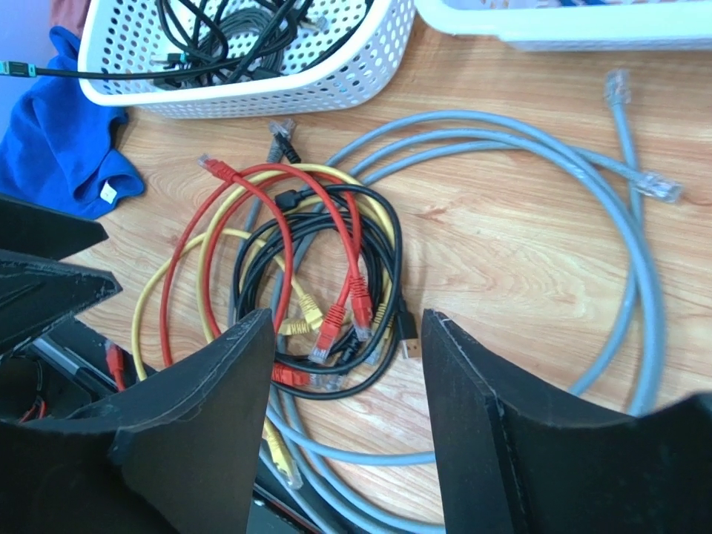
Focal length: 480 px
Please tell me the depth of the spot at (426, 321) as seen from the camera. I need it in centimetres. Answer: 14.0 centimetres
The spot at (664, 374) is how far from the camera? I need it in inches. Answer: 10.5 inches
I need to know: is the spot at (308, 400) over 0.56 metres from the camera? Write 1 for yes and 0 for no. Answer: 0
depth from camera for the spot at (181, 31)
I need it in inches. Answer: 19.0 inches
